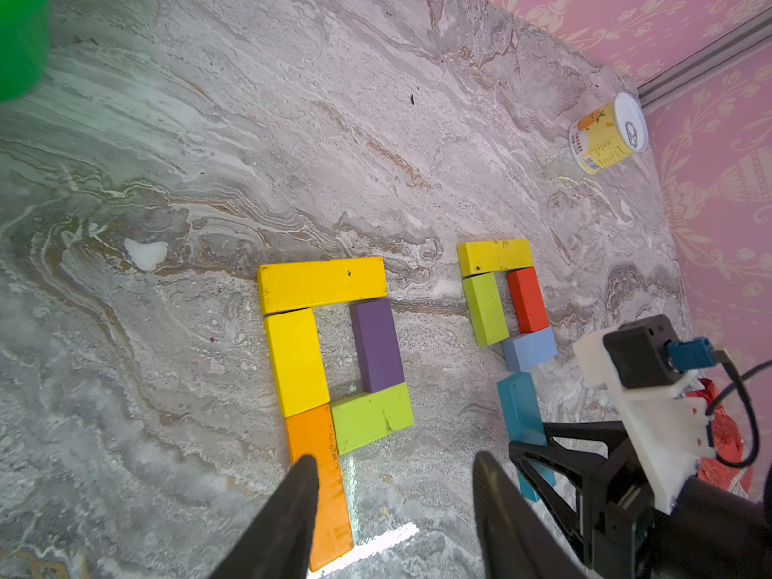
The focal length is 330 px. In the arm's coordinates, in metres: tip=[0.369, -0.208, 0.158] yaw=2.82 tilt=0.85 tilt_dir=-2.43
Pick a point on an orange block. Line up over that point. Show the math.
Orange block: pixel (310, 432)
Going straight down, the gripper lands at: (292, 413)
Error right in the picture ≈ 0.012 m
Error up in the picture ≈ -0.012 m
Picture right, in the arm's axes = (cos(yaw), sin(yaw)) = (cos(2.82), sin(2.82)) = (-0.949, 0.316)
Picture up, in the arm's axes = (-sin(yaw), cos(yaw)) = (-0.316, -0.949)
Move = error right × picture right + error up × picture up = 0.012 × (-0.949, 0.316) + (-0.012) × (-0.316, -0.949) = (-0.008, 0.015) m
Goal = tip + move = (0.369, -0.208) + (-0.008, 0.015) = (0.361, -0.193) m
Length of the move = √((-0.008)² + 0.015²) = 0.017 m
Lined up before moving (within 0.02 m)? 0.017 < 0.02, so yes
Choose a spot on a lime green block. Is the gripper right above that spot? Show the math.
Lime green block: pixel (369, 416)
Going straight down, the gripper lands at: (292, 413)
Error right in the picture ≈ 0.052 m
Error up in the picture ≈ -0.005 m
Picture right, in the arm's axes = (cos(yaw), sin(yaw)) = (cos(2.82), sin(2.82)) = (-0.949, 0.316)
Picture up, in the arm's axes = (-sin(yaw), cos(yaw)) = (-0.316, -0.949)
Move = error right × picture right + error up × picture up = 0.052 × (-0.949, 0.316) + (-0.005) × (-0.316, -0.949) = (-0.048, 0.021) m
Goal = tip + move = (0.369, -0.208) + (-0.048, 0.021) = (0.321, -0.187) m
Length of the move = √((-0.048)² + 0.021²) = 0.052 m
Lined up (within 0.02 m)? 0.052 ≥ 0.02, so no
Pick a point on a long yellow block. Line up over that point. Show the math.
Long yellow block: pixel (301, 284)
Going straight down, the gripper lands at: (292, 413)
Error right in the picture ≈ 0.001 m
Error up in the picture ≈ 0.077 m
Picture right, in the arm's axes = (cos(yaw), sin(yaw)) = (cos(2.82), sin(2.82)) = (-0.949, 0.316)
Picture up, in the arm's axes = (-sin(yaw), cos(yaw)) = (-0.316, -0.949)
Move = error right × picture right + error up × picture up = 0.001 × (-0.949, 0.316) + 0.077 × (-0.316, -0.949) = (-0.025, -0.073) m
Goal = tip + move = (0.369, -0.208) + (-0.025, -0.073) = (0.344, -0.281) m
Length of the move = √((-0.025)² + (-0.073)²) = 0.077 m
Lined up before moving (within 0.02 m)? 0.077 ≥ 0.02, so no
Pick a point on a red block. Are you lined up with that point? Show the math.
Red block: pixel (524, 282)
Going straight down, the gripper lands at: (292, 413)
Error right in the picture ≈ 0.224 m
Error up in the picture ≈ 0.103 m
Picture right, in the arm's axes = (cos(yaw), sin(yaw)) = (cos(2.82), sin(2.82)) = (-0.949, 0.316)
Picture up, in the arm's axes = (-sin(yaw), cos(yaw)) = (-0.316, -0.949)
Move = error right × picture right + error up × picture up = 0.224 × (-0.949, 0.316) + 0.103 × (-0.316, -0.949) = (-0.245, -0.027) m
Goal = tip + move = (0.369, -0.208) + (-0.245, -0.027) = (0.124, -0.235) m
Length of the move = √((-0.245)² + (-0.027)²) = 0.246 m
Lined up (within 0.02 m)? 0.246 ≥ 0.02, so no
